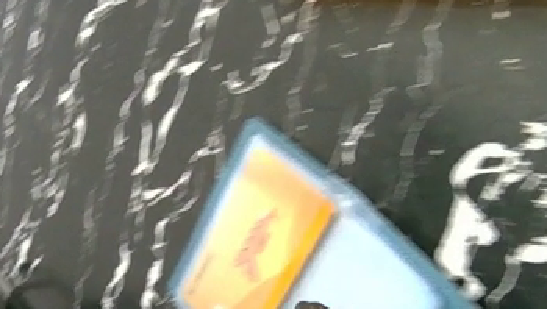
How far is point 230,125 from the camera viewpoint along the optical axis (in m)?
0.350

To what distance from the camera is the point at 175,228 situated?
366 millimetres

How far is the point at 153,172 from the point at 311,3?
134 millimetres

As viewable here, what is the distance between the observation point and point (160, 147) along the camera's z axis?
391mm

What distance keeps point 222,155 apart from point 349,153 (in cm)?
8.1

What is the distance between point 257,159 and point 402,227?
77 millimetres

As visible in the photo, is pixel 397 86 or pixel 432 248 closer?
pixel 432 248

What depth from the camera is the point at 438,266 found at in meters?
0.248

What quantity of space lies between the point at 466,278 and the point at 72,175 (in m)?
0.299

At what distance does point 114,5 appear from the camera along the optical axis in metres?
0.457

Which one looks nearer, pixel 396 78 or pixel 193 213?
pixel 396 78

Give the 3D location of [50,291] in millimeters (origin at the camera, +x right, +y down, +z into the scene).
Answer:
(-158, 96, 458)

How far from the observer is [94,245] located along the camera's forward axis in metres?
0.424

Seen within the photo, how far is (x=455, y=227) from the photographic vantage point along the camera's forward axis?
9.92 inches

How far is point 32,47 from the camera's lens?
547mm

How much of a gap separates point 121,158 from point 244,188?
133mm

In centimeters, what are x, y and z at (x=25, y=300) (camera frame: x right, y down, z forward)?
(-18.7, 10.9, 48.3)

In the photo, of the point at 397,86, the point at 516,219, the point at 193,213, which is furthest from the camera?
the point at 193,213

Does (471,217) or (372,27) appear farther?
(372,27)

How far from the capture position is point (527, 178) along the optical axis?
0.781ft

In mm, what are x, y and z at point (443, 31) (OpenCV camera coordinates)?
(62, -45, 272)

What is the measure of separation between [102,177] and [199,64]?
108mm

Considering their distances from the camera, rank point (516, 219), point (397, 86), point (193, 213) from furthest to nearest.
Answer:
1. point (193, 213)
2. point (397, 86)
3. point (516, 219)
